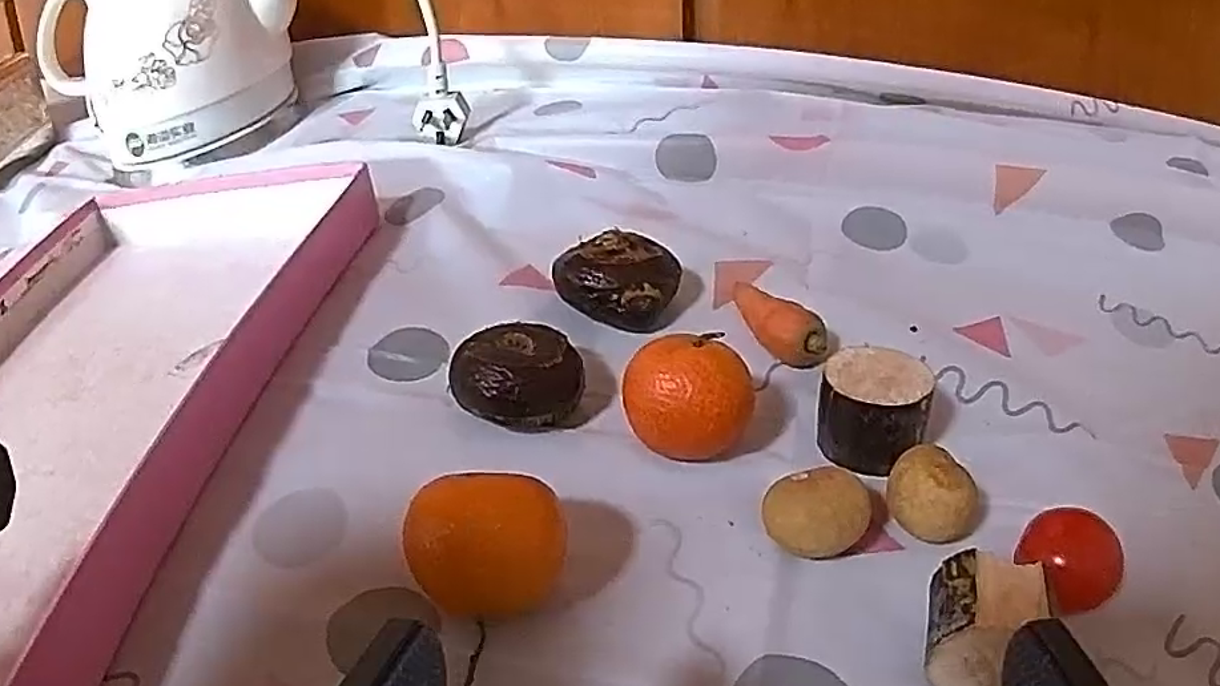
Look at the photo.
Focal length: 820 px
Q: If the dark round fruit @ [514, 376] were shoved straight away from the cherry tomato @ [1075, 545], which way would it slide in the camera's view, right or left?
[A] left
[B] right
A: [A] left
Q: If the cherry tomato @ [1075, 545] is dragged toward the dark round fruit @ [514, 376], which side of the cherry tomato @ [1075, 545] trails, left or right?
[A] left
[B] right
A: [B] right
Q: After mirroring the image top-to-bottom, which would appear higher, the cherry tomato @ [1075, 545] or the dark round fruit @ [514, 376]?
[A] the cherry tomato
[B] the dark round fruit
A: [A] the cherry tomato
